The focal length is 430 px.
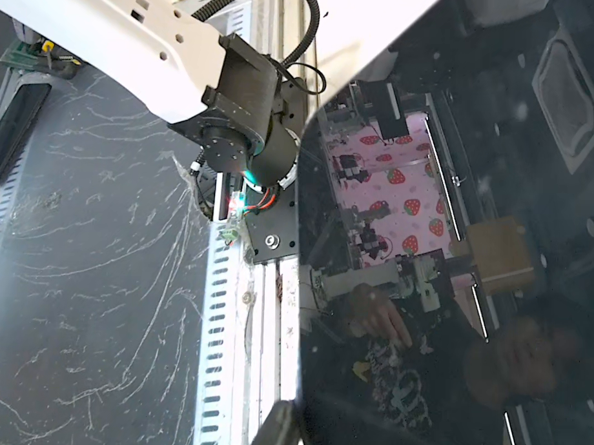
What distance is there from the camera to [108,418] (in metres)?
0.476

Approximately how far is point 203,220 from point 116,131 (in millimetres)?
221

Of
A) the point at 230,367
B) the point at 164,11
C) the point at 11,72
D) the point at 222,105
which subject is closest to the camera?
the point at 164,11

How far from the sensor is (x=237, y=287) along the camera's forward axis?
0.451 meters

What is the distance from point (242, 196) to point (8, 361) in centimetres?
34.2

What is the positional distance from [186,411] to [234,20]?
44.9cm

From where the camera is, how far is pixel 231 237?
0.456 meters

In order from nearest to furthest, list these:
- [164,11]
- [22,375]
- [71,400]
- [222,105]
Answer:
[164,11], [222,105], [71,400], [22,375]

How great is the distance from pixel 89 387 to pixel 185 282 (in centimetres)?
13.8

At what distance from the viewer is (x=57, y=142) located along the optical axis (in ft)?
2.240

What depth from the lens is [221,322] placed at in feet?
1.468

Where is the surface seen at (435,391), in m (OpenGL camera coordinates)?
(0.025, -0.027, -0.076)

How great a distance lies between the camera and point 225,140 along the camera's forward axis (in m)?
0.349

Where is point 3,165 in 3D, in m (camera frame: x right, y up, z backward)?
(-0.427, 0.085, -0.716)

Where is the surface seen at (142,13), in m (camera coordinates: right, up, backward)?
(-0.097, 0.127, -0.286)

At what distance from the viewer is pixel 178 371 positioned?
454 millimetres

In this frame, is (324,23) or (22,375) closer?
(324,23)

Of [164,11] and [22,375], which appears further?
[22,375]

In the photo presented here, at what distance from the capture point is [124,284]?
1.727 feet

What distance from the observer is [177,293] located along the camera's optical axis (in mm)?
485

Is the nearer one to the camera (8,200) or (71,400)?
(71,400)

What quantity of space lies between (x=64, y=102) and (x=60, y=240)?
0.228 meters

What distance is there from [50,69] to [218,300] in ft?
1.694
